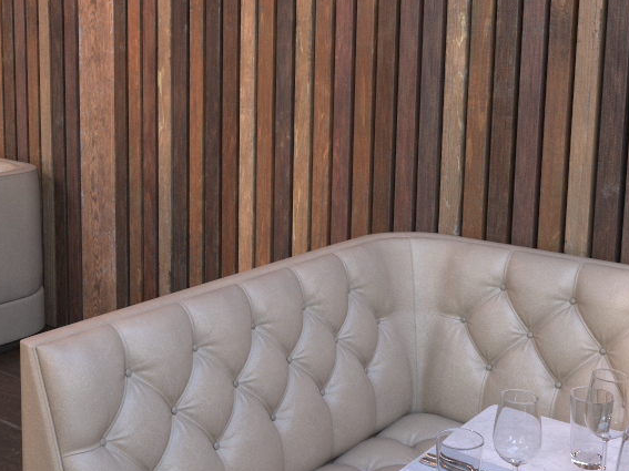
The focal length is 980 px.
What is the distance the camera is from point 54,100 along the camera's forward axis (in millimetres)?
4768

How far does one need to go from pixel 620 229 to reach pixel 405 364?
835mm

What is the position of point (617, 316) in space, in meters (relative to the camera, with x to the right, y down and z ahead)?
(0.92, 0.24, 3.01)

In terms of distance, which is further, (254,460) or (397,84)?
(397,84)

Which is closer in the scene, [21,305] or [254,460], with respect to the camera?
[254,460]

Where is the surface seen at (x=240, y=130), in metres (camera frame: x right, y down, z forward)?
(-0.31, -0.44, 4.09)

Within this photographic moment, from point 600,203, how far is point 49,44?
2.82 m

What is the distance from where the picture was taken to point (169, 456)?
2491 millimetres

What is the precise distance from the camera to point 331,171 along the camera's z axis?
3872 millimetres

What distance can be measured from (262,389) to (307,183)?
132 cm

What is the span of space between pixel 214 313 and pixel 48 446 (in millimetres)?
580

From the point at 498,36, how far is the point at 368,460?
57.8 inches

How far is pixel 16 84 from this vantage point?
4.93 m

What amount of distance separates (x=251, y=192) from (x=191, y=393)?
1644mm

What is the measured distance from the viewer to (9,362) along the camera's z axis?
456 centimetres

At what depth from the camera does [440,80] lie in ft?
11.5

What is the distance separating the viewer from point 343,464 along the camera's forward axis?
2.97 meters

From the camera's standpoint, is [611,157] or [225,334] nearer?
[225,334]

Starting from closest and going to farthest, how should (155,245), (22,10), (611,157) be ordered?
(611,157) → (155,245) → (22,10)

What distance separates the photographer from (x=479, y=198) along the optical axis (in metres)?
3.48

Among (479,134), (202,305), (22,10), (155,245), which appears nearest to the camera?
(202,305)

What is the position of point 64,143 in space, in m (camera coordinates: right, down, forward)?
(-1.23, -0.45, 4.79)

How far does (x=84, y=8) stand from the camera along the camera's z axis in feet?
14.9
